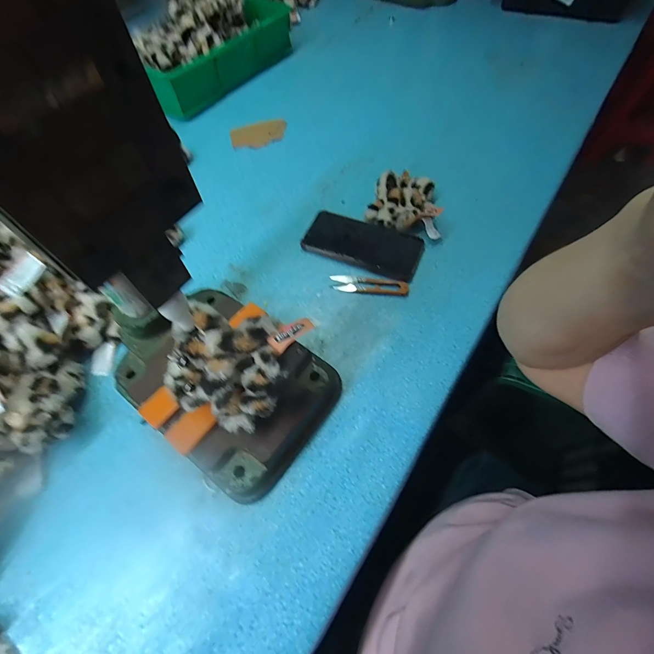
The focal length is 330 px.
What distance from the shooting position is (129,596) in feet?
0.956

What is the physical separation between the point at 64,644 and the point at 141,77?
0.419 metres

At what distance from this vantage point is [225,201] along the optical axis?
1.789 feet

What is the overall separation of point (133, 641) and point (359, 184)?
60.3 centimetres

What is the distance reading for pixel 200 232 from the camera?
1.668 feet

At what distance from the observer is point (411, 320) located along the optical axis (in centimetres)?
42.6

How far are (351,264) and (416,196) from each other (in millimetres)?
149

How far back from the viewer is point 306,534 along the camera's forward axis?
313 mm

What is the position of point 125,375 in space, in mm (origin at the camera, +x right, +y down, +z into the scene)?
(-224, 54, 367)

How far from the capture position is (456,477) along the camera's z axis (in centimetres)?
52.4

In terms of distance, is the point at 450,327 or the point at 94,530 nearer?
the point at 94,530

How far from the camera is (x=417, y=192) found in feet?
1.629

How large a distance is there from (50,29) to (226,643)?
0.397 m

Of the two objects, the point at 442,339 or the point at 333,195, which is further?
the point at 333,195

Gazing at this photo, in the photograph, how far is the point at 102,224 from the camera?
0.151 m

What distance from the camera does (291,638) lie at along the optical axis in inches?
10.84

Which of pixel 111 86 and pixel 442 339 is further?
pixel 442 339

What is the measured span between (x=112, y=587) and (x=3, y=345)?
0.877 ft

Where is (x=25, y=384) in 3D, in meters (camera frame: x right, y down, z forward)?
(-0.311, 0.060, 0.341)

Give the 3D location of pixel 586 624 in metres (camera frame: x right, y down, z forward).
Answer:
(0.147, 0.168, 0.187)

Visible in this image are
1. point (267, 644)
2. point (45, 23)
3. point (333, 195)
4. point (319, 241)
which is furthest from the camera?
point (333, 195)

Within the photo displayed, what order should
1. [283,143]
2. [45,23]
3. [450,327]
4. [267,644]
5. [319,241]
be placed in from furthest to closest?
[283,143] > [319,241] > [450,327] > [267,644] > [45,23]
